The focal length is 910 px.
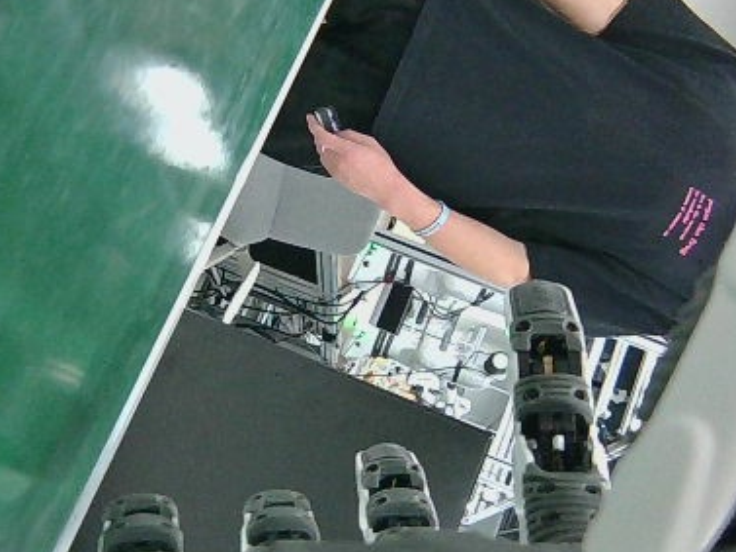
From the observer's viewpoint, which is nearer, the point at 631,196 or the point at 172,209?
the point at 172,209

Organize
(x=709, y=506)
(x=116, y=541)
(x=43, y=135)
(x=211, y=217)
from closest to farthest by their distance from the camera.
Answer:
(x=709, y=506)
(x=43, y=135)
(x=116, y=541)
(x=211, y=217)

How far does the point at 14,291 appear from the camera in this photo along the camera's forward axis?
0.168 meters

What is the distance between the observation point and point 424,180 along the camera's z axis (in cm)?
131.3

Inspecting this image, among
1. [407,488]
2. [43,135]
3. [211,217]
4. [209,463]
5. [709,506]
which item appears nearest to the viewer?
[709,506]

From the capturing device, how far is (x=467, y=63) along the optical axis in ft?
4.143

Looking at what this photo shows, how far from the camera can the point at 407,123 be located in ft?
4.196

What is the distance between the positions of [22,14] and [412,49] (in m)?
1.167

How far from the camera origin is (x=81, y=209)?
0.601ft

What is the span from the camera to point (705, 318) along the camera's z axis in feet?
0.254

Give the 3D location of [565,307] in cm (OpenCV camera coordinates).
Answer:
(4.7, 0.8, 21.8)

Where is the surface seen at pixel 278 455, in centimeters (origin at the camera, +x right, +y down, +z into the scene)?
(-5.5, 11.1, 55.3)

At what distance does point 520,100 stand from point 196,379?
82.8 cm

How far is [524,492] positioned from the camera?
0.195 meters

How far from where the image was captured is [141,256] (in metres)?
0.236

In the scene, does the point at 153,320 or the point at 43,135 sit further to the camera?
the point at 153,320

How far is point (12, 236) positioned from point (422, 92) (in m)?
1.145

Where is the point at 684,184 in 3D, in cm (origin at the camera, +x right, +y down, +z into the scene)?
(43.7, -12.6, 127.3)

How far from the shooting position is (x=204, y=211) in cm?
28.0

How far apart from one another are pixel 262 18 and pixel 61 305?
0.361 feet

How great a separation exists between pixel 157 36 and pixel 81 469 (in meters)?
0.131

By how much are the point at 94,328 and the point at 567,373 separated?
0.115m

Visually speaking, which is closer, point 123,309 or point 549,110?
point 123,309
